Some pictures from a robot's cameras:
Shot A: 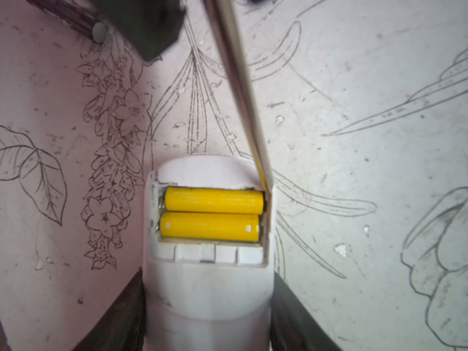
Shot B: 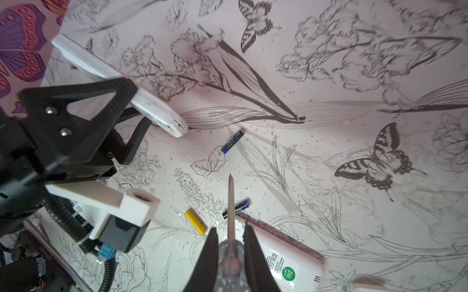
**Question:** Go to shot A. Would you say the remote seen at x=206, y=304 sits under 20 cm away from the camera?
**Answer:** yes

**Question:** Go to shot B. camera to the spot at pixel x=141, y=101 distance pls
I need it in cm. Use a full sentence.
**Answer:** The camera sees the spot at pixel x=141, y=101 at a depth of 15.5 cm.

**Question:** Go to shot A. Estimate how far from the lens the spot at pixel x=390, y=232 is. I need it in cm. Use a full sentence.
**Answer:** The spot at pixel x=390, y=232 lies at roughly 10.2 cm from the camera.

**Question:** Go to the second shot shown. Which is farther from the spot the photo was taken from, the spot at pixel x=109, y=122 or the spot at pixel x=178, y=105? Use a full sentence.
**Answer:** Between the spot at pixel x=109, y=122 and the spot at pixel x=178, y=105, the greater distance from the camera belongs to the spot at pixel x=178, y=105.

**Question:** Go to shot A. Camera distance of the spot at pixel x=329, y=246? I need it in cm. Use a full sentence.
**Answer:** The spot at pixel x=329, y=246 is at a depth of 10.2 cm.

